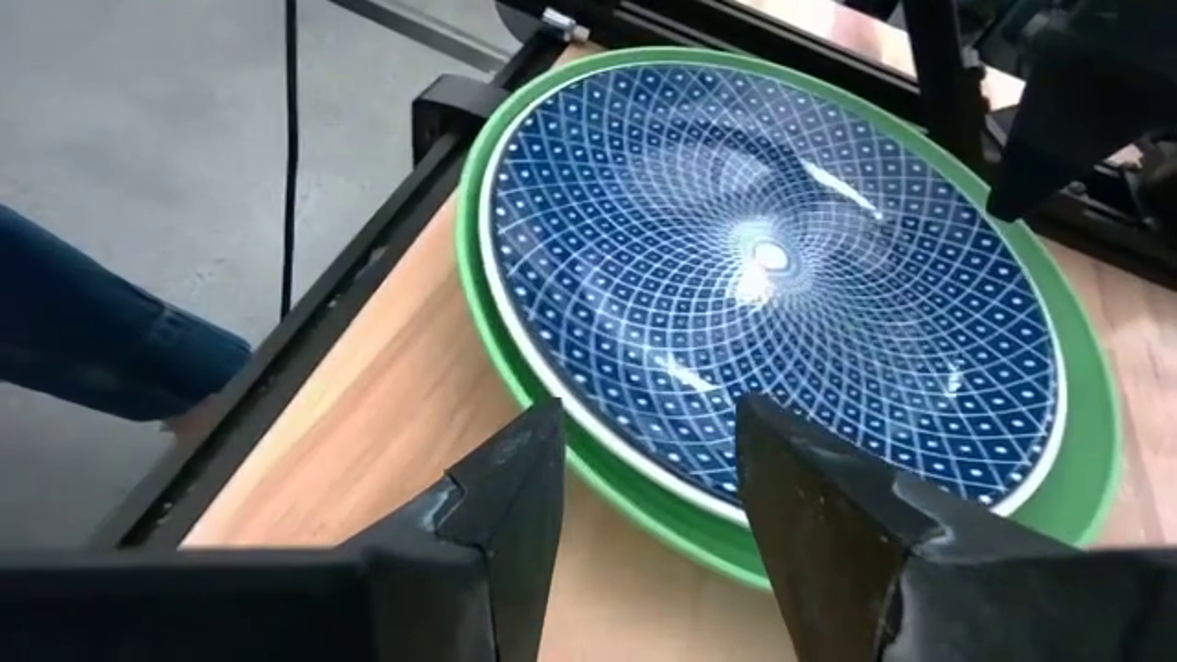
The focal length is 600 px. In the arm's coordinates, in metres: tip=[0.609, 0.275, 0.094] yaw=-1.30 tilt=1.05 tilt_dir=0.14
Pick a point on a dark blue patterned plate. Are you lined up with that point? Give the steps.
Dark blue patterned plate: at (773, 260)
Where the gripper would land if lowered straight down: (557, 574)
Offset right in the image ~ 0.083 m
Offset up in the image ~ 0.127 m
Image right, in the arm's axes = (cos(yaw), sin(yaw)) = (cos(-1.30), sin(-1.30)) = (0.267, -0.964)
Image up, in the arm's axes = (-sin(yaw), cos(yaw)) = (0.964, 0.267)
Move = offset right * image right + offset up * image up = 0.083 * (0.267, -0.964) + 0.127 * (0.964, 0.267) = (0.145, -0.046) m
Goal = tip + move = (0.609, 0.275) + (0.145, -0.046) = (0.754, 0.229) m
Distance to move = sqrt(0.145**2 + (-0.046)**2) = 0.152 m
Lined up (within 0.02 m)? 0.152 >= 0.02, so no
